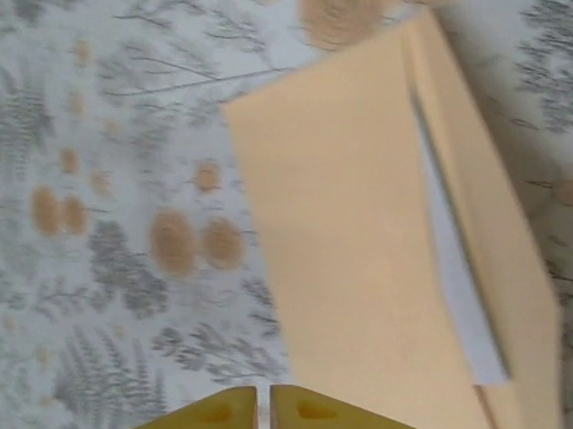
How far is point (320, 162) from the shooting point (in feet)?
0.830

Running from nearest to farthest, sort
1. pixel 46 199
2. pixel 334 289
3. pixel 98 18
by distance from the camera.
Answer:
pixel 334 289 → pixel 98 18 → pixel 46 199

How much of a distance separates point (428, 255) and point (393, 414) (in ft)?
0.258

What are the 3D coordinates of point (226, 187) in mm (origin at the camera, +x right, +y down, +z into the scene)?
(-33, -15, 293)

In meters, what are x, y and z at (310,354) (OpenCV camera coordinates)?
(0.012, 0.070, 0.273)

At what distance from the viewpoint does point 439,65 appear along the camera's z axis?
8.40 inches

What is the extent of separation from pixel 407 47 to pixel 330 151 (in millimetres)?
56

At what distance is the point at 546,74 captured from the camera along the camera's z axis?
19.2cm

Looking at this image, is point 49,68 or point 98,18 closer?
point 98,18

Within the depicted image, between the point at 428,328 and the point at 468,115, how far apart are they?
90 mm

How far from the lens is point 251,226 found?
28.6 centimetres

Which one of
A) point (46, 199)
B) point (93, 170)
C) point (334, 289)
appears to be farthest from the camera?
point (46, 199)

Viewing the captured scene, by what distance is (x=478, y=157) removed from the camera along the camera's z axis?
0.692ft

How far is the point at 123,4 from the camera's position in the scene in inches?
12.57

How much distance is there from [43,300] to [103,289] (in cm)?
9.0

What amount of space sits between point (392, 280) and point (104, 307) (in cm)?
23.0

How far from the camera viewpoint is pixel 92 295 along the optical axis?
1.278 feet

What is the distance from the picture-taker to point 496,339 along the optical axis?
21.8 cm

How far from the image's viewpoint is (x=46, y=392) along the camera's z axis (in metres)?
0.458

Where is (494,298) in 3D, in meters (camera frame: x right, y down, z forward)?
(0.081, 0.033, 0.216)

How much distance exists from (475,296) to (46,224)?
32.9cm

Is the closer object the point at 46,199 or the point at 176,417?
the point at 176,417

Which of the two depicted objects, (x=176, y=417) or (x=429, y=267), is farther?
(x=429, y=267)
